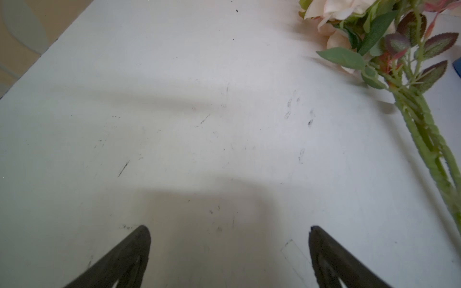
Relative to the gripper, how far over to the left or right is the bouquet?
right: 0.159 metres

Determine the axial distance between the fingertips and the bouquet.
0.131 metres

